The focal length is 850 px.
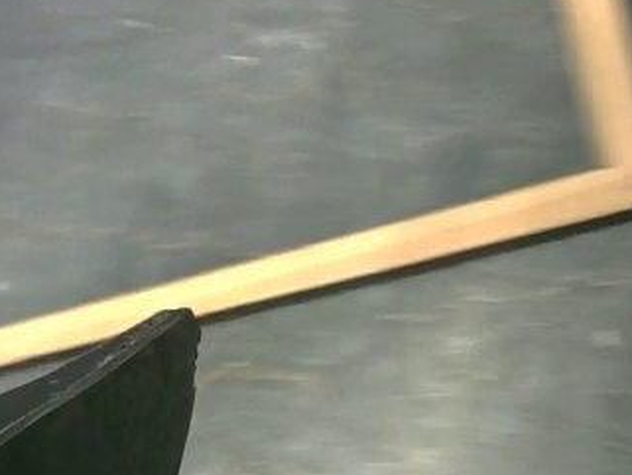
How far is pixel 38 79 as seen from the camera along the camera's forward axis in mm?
412

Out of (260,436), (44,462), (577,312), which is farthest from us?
(260,436)

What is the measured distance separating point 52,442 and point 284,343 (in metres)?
0.232

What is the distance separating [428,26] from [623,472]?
7.06 inches

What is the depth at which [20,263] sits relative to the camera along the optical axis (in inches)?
15.60

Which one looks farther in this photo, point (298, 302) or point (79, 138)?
point (79, 138)

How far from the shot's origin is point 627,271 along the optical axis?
0.277 metres

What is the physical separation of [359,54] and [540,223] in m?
0.110

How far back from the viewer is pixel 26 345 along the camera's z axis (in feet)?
1.207

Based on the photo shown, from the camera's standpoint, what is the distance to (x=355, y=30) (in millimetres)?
342

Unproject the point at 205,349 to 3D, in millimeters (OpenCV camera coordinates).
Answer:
(-42, 44, 346)

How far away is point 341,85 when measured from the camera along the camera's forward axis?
0.340m

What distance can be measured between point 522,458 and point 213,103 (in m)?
0.192

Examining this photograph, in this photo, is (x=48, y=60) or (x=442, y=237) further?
(x=48, y=60)

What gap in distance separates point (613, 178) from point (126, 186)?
0.209 metres

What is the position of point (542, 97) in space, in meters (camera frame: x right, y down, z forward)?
(0.083, -0.051, 0.302)

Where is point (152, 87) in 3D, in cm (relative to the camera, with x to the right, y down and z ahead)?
(-6.9, -6.5, 38.2)

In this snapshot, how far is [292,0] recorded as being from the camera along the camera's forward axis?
35.8cm

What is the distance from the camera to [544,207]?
274 mm

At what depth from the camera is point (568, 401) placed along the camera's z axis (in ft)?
0.914

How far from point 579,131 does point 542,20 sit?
0.151 ft

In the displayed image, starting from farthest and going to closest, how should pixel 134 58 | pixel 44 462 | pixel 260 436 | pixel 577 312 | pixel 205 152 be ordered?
1. pixel 134 58
2. pixel 205 152
3. pixel 260 436
4. pixel 577 312
5. pixel 44 462

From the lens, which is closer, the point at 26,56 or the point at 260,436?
the point at 260,436
